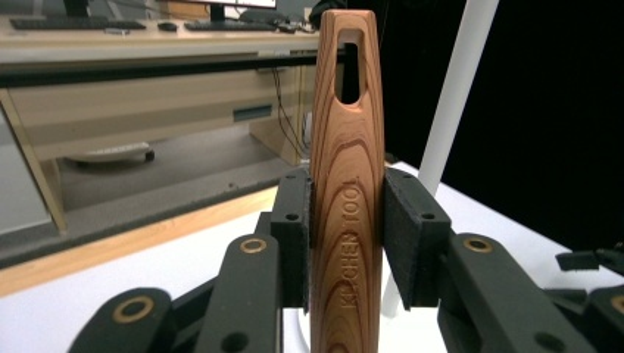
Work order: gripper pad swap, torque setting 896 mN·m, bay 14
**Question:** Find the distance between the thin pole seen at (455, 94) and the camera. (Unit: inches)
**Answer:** 9.0 inches

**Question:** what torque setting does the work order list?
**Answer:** 896 mN·m

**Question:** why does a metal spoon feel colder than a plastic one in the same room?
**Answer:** Metal conducts heat away from your hand faster than plastic does.

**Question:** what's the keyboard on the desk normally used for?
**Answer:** typing on a computer

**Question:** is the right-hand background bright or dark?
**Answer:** very dark, almost black

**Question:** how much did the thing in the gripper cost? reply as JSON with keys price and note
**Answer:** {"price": null, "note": "can't tell the price from a photo"}

